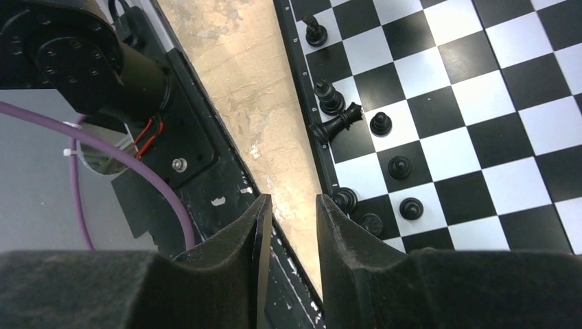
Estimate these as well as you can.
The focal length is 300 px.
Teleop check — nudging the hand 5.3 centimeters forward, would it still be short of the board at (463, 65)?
yes
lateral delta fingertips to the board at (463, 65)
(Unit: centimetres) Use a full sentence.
The side-to-side move that centers the gripper on the board at (463, 65) is 12.0 centimeters to the right.
